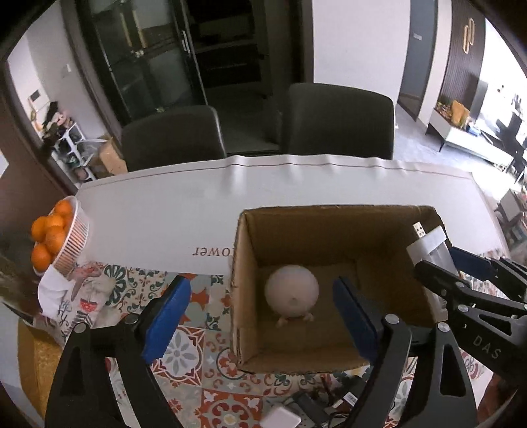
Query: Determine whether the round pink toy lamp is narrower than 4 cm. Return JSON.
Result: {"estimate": false}
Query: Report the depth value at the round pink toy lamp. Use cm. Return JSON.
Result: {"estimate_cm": 25.0}
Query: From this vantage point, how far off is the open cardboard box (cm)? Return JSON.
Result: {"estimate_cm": 22.5}
